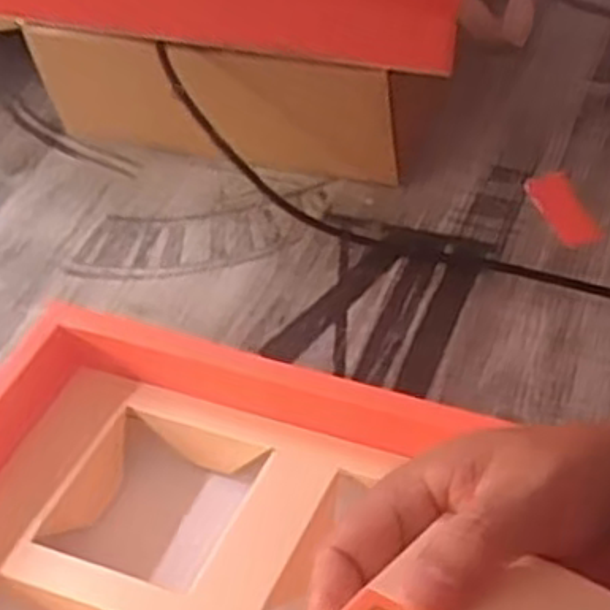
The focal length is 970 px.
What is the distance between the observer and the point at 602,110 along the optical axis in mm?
680

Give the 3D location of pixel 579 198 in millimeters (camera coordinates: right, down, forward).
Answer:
(177, -69, 619)

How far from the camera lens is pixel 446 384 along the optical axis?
0.54 m

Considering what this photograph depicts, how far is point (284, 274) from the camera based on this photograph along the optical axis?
0.61m

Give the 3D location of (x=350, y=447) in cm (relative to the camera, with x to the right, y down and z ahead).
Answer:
(2.3, 7.1, 47.5)

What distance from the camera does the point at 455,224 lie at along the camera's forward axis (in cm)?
61.9

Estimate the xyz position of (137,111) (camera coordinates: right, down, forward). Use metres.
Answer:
(-0.113, -0.130, 0.706)

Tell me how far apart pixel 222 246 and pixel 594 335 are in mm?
243

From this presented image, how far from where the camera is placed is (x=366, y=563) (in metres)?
0.32

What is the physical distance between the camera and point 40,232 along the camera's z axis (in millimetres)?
672

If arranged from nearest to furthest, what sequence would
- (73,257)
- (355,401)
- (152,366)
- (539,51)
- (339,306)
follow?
(355,401) → (152,366) → (339,306) → (73,257) → (539,51)

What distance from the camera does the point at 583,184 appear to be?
2.059ft

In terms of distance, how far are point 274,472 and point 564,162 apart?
1.018 feet

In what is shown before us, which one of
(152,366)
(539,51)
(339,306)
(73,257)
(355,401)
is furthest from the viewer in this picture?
(539,51)

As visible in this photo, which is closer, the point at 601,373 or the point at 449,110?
the point at 601,373

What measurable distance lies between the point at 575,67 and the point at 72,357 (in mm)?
424

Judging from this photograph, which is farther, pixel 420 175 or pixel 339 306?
pixel 420 175

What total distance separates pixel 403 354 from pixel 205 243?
16.0cm

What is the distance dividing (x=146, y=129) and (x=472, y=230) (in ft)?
0.81

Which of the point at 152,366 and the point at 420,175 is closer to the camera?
the point at 152,366

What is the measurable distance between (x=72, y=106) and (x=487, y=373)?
36.0cm

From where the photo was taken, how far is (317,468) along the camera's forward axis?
1.533ft

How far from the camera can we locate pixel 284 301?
0.60m
